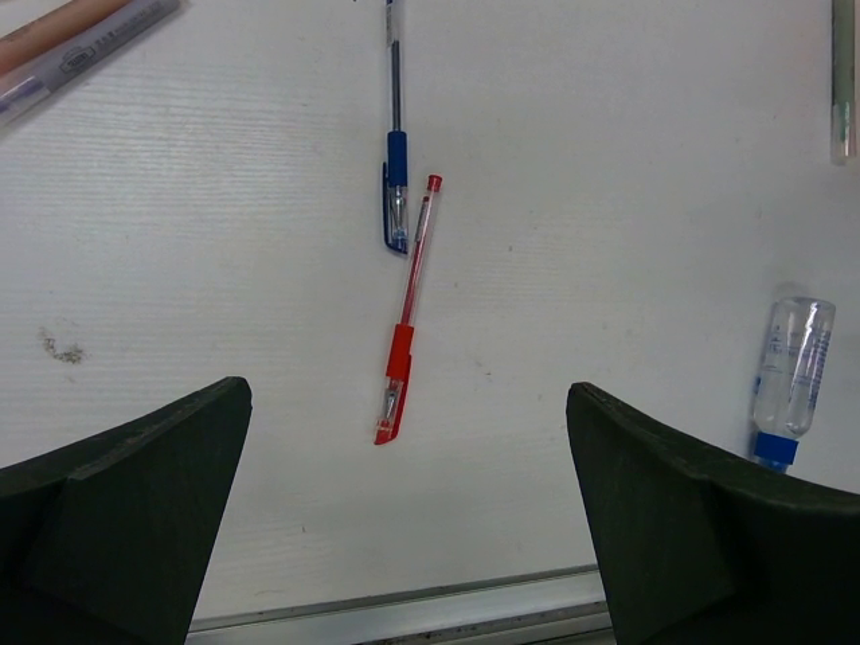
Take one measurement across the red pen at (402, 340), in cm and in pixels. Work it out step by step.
Real span ≈ 14.7 cm
Edge pixels: (385, 442), (432, 175)
Span in pixels = sqrt((432 - 385)^2 + (442 - 175)^2) = 271 px
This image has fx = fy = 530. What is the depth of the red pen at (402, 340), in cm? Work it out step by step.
Depth = focal length * real span / span in pixels = 530 * 14.7 / 271 = 28.7 cm
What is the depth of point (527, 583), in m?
0.31
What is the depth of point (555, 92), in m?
0.31
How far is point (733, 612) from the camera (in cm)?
7.1
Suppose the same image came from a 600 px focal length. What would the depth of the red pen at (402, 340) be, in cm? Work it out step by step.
Depth = focal length * real span / span in pixels = 600 * 14.7 / 271 = 32.5 cm
